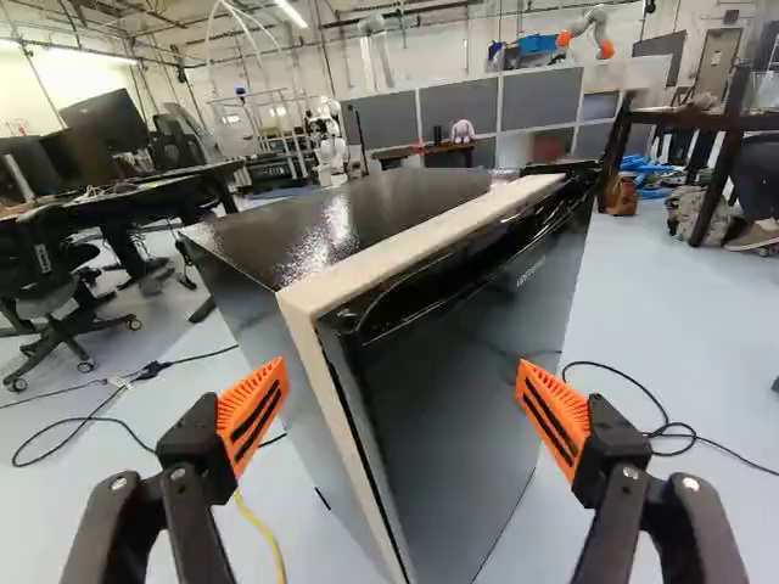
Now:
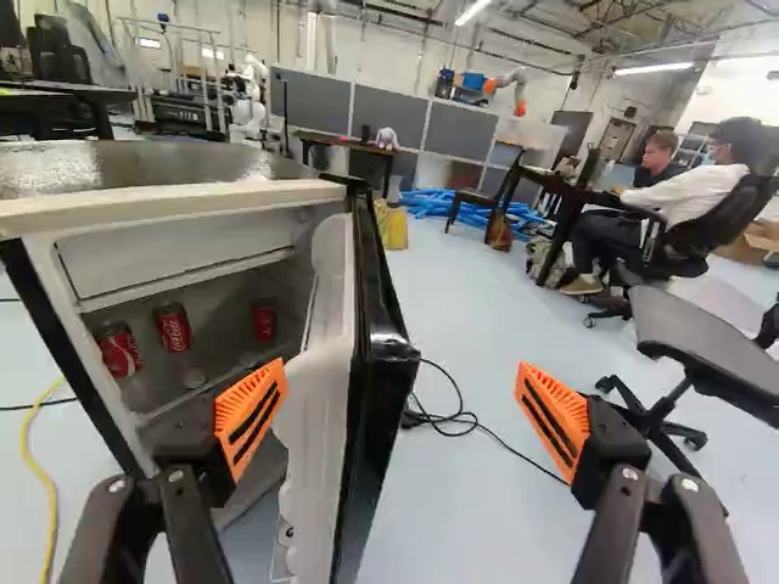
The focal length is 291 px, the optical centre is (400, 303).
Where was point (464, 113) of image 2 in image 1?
[542, 77]
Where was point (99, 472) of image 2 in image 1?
[311, 520]
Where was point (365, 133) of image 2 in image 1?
[437, 134]
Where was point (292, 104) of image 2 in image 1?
[365, 129]
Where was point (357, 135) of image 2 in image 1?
[429, 139]
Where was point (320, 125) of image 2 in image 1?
[393, 141]
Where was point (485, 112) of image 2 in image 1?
[565, 67]
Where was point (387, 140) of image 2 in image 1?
[463, 133]
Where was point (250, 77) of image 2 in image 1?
[328, 116]
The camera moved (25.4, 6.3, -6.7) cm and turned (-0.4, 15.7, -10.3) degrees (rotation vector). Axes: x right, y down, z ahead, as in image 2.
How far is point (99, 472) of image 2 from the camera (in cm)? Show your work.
In image 1: (311, 520)
Lens distortion: too large to triangulate
Estimated depth ~ 74.1 cm
